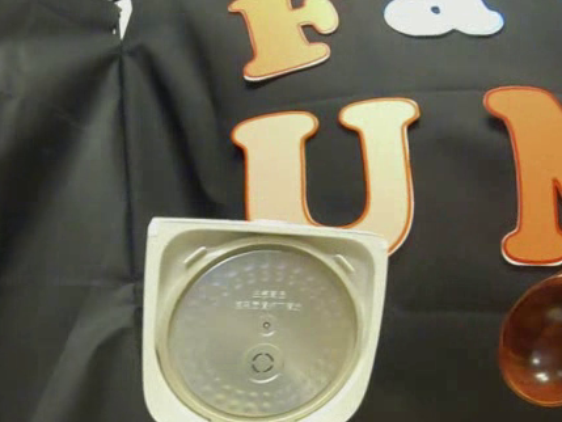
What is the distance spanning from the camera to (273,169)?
31.48 inches

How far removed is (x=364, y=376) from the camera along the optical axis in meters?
0.42

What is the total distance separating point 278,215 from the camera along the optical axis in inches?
30.41

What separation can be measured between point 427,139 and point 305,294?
1.414ft

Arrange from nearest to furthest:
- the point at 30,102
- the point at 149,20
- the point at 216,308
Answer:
the point at 216,308, the point at 30,102, the point at 149,20

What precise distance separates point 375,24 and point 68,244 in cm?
83.3

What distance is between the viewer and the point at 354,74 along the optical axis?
0.79 m

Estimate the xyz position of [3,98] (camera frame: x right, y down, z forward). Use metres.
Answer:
(-0.525, -0.284, 0.679)

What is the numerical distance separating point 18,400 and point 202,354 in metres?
0.46

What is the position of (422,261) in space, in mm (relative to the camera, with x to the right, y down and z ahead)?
(234, 82, 655)

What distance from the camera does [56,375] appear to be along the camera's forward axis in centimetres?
64.7

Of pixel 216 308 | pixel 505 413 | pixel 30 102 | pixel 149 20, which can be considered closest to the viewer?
pixel 216 308

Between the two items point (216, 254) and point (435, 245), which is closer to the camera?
point (216, 254)

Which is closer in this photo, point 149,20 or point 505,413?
point 505,413

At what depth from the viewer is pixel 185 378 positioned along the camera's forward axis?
1.231ft

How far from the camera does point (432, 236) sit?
657mm

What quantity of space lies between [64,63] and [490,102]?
93.1 cm

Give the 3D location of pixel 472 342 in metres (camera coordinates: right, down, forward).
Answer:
(0.322, 0.216, 0.600)

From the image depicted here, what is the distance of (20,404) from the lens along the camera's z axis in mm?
552

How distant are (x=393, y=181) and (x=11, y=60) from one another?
814 millimetres

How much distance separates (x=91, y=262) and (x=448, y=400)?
765mm

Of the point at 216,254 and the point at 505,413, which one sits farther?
the point at 505,413

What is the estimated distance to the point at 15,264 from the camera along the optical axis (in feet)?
2.08
